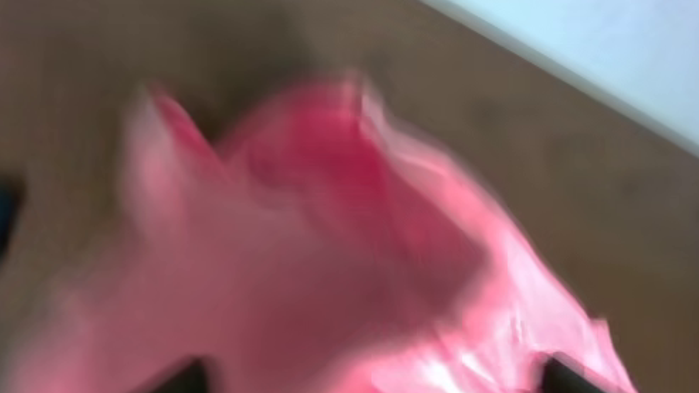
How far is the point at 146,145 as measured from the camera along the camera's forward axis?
29.7 cm

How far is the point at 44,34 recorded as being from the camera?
0.292 meters

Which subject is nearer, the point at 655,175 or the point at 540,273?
the point at 540,273

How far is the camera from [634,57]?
1.510 ft

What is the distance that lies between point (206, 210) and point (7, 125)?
11.7 centimetres

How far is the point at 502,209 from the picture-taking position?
39.9 cm

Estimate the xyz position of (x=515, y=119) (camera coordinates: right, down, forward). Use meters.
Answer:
(0.160, -0.074, 0.438)

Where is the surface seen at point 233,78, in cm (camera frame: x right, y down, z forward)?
(-8.2, -8.3, 33.4)

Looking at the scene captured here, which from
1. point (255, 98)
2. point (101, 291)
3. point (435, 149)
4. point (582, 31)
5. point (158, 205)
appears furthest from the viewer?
point (582, 31)

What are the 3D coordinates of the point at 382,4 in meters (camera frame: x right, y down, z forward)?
(0.029, -0.169, 0.411)

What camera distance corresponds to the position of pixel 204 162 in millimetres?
302

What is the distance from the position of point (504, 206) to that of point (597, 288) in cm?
12.8

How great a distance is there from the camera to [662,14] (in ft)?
1.343

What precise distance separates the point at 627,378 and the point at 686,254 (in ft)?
0.601

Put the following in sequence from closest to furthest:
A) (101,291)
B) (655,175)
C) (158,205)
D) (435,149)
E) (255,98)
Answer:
1. (101,291)
2. (158,205)
3. (255,98)
4. (435,149)
5. (655,175)

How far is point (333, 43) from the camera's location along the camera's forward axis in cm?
37.8

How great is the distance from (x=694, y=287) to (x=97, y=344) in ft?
1.856

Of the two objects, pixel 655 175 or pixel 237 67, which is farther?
pixel 655 175

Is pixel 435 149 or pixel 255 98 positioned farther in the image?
pixel 435 149

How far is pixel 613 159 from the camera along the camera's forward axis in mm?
482

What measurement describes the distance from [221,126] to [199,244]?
84 millimetres

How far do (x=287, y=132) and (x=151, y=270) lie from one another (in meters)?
0.128

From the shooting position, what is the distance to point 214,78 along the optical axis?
32.8 centimetres
